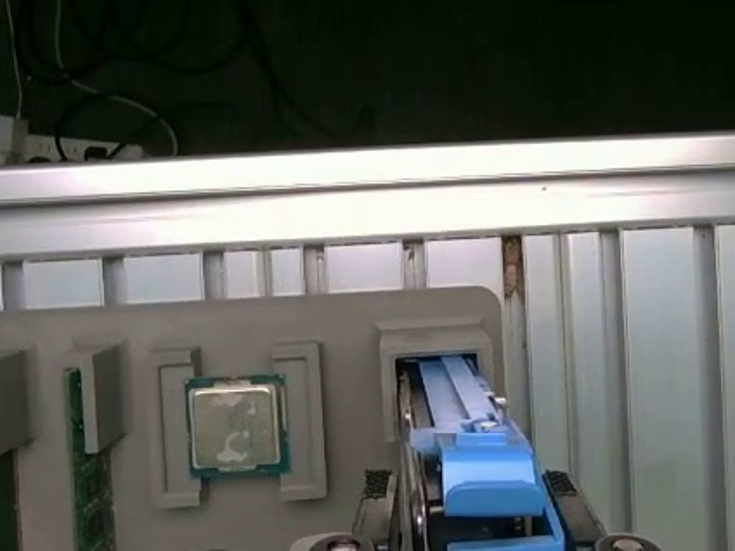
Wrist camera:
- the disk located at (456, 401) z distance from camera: 183 mm.
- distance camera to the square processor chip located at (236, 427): 265 mm.
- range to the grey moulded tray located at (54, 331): 278 mm.
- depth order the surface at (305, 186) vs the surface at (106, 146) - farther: The surface at (106, 146).
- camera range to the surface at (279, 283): 279 mm.
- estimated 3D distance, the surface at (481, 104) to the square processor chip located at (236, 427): 920 mm.
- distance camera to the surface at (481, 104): 1090 mm.
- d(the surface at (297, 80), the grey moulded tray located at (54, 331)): 893 mm.
